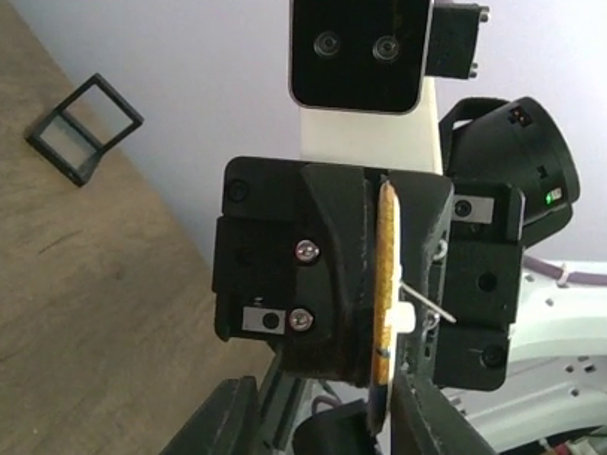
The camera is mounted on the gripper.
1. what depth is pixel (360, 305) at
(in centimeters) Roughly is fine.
I'd say 13cm.
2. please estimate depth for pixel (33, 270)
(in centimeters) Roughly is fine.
I'd estimate 48cm.
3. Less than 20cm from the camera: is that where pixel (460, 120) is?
No.
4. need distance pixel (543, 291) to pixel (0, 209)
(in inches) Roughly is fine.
~17in
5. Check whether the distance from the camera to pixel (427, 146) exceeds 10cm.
Yes.
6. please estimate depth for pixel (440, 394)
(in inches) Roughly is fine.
Roughly 3in from the viewpoint.
